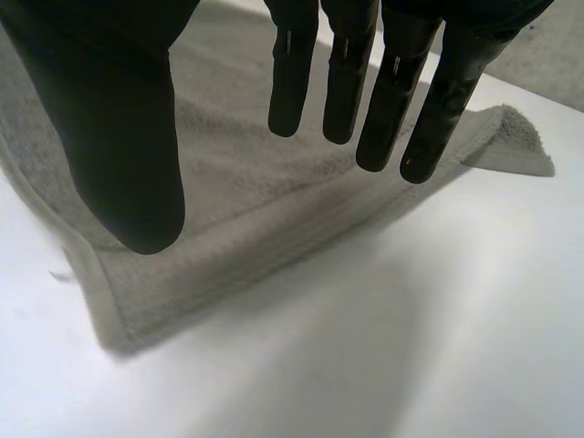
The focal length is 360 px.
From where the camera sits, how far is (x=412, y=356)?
0.269m

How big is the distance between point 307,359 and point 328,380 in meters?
0.021

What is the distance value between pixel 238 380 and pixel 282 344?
0.129 ft

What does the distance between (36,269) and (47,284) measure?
18mm

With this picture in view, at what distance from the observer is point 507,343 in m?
0.283

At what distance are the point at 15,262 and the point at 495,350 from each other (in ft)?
1.276

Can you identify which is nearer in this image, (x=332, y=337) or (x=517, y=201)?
(x=332, y=337)

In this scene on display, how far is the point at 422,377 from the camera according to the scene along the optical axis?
0.260 m

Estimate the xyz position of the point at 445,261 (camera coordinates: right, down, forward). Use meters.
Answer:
(0.145, 0.042, 0.331)

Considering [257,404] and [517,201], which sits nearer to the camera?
[257,404]

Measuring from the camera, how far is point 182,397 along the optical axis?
0.777 ft

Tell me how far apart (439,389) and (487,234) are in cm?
17.3

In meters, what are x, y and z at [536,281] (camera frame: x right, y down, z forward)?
(0.228, 0.060, 0.328)

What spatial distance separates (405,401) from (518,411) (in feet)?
0.266

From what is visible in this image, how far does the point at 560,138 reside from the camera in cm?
47.4

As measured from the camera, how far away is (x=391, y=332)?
0.280 meters

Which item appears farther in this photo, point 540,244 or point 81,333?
point 540,244

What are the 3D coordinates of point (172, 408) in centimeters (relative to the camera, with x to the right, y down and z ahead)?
(-7.6, 12.5, 23.2)

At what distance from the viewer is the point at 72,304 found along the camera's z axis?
0.885 ft

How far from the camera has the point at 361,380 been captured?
254 millimetres

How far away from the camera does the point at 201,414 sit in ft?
0.758
